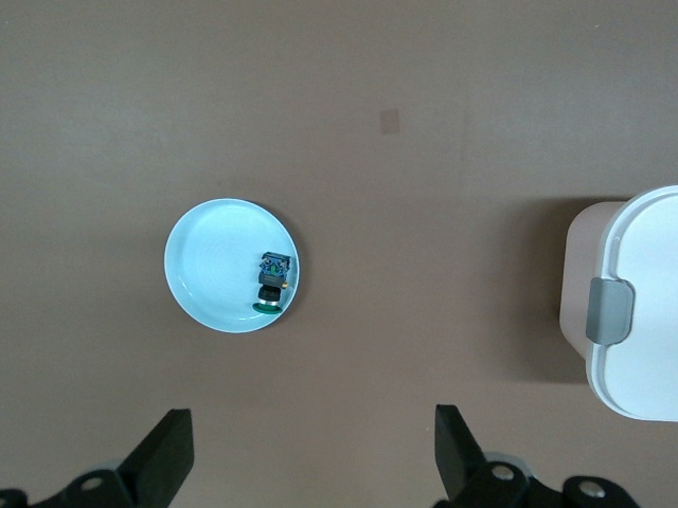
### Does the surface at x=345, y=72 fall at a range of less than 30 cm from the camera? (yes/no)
No

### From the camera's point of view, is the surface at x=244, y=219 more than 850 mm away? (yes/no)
No

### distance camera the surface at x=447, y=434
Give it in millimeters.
Around 129 mm.

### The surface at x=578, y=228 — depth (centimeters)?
The surface at x=578, y=228 sits about 47.6 cm away.

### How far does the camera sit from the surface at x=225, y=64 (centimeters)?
The depth is 51.5 cm.

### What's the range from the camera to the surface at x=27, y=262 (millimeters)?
The depth is 587 mm.

